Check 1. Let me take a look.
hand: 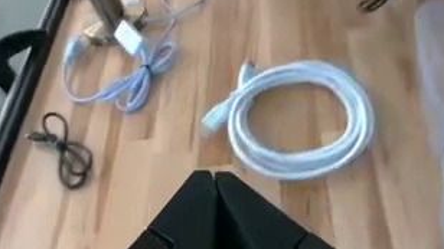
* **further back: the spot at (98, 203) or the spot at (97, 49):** spot at (97, 49)
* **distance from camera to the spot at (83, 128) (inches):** 22.0
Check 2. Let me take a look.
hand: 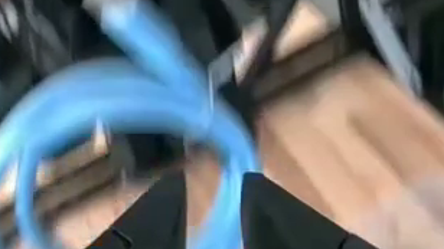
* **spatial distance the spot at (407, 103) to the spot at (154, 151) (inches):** 14.5
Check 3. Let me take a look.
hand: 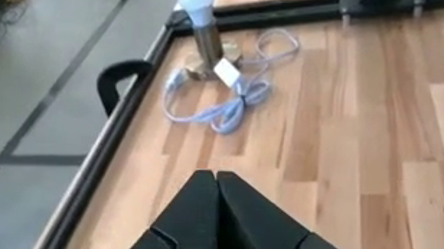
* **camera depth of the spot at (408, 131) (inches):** 22.5
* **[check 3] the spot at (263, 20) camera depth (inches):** 33.8
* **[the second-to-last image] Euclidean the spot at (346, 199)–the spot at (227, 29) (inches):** 16.5
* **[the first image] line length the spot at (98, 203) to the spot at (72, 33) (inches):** 12.5
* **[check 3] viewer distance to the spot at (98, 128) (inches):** 92.0
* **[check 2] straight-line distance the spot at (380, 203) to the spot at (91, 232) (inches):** 15.9
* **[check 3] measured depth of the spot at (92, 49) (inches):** 121.9
